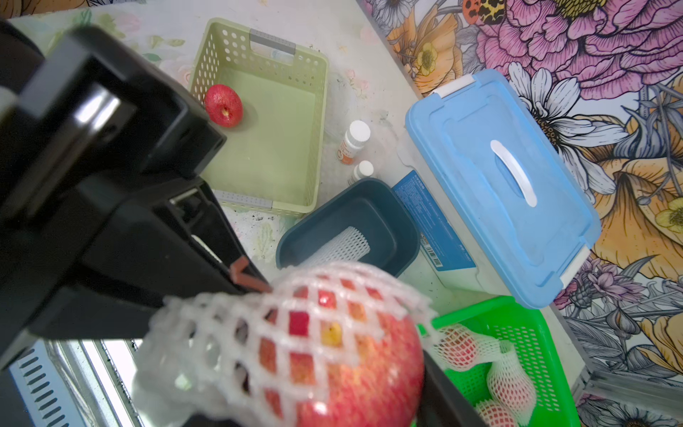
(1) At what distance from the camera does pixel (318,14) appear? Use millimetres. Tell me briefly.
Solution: In camera coordinates, pixel (318,14) has a depth of 576 mm.
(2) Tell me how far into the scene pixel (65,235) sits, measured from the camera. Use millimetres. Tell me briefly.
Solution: Measured from the camera, pixel (65,235) is 64 mm away.
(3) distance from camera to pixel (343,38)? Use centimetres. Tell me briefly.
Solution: Along the camera's viewing axis, pixel (343,38) is 58.3 cm out.
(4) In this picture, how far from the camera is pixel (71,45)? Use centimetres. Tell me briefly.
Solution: Pixel (71,45) lies at roughly 5.6 cm from the camera.
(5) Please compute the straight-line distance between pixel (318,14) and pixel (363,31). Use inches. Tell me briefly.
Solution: The distance from pixel (318,14) to pixel (363,31) is 4.6 in.
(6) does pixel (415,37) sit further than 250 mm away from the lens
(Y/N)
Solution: Y
